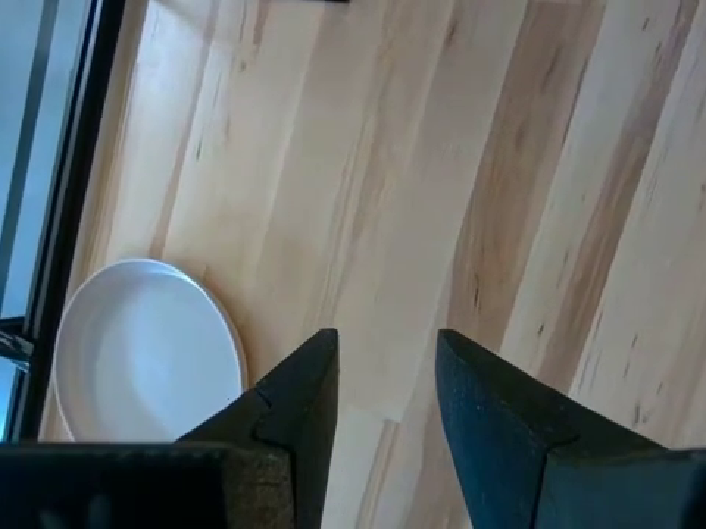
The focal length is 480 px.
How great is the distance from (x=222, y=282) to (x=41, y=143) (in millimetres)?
1649

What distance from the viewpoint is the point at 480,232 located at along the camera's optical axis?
0.30 m

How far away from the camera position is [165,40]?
379mm

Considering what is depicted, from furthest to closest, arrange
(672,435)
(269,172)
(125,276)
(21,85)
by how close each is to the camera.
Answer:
(21,85) → (125,276) → (269,172) → (672,435)

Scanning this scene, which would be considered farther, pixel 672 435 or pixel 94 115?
pixel 94 115

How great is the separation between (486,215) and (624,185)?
0.08 metres

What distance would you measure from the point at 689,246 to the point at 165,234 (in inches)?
13.99

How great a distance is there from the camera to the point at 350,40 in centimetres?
32.6

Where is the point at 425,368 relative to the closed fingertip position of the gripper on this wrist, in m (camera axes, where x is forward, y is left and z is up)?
(0.199, -0.038, -0.047)

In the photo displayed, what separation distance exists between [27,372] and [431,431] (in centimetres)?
35.0

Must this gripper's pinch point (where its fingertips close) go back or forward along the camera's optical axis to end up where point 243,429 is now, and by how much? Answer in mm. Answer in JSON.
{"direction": "back", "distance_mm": 48}

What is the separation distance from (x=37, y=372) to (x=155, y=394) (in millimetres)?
121

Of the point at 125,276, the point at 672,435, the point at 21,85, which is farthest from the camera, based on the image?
the point at 21,85

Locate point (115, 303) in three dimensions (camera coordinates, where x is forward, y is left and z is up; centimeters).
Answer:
(39.3, 19.8, -3.2)

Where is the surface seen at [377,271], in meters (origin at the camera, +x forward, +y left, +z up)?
(0.320, -0.016, -0.004)

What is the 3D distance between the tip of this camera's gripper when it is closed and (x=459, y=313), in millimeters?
201

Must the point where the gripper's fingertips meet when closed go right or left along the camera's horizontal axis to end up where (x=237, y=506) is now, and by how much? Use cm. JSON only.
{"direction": "left", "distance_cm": 1.8}

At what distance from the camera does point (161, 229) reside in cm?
38.2

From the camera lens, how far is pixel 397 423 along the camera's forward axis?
31.5cm

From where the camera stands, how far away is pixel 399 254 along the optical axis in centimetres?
31.5

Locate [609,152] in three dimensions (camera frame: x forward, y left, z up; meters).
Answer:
(0.272, -0.146, 0.064)

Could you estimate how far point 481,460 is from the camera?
0.08m

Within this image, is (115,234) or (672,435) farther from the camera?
(115,234)

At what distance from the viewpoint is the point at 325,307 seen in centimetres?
33.3

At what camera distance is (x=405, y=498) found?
313 mm

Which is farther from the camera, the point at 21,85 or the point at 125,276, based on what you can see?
the point at 21,85

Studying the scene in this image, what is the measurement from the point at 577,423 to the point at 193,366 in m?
0.35
